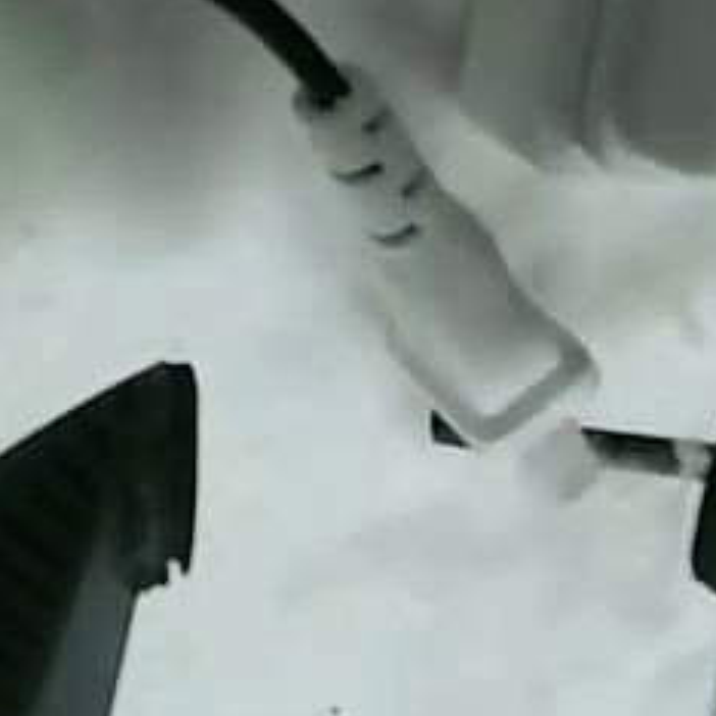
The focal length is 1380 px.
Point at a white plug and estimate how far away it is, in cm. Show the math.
Location: (497, 362)
Opposite edges: (297, 110), (552, 431)
Size in the image = √((552 - 297)² + (431 - 110)²) = 410 px
True size ≈ 4.5 cm
Distance from the camera = focal length · true size / size in the image = 1380 · 4.5 / 410 = 15.1 cm
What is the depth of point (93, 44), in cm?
13.2
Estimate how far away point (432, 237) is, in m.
0.14
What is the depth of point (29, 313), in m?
0.14
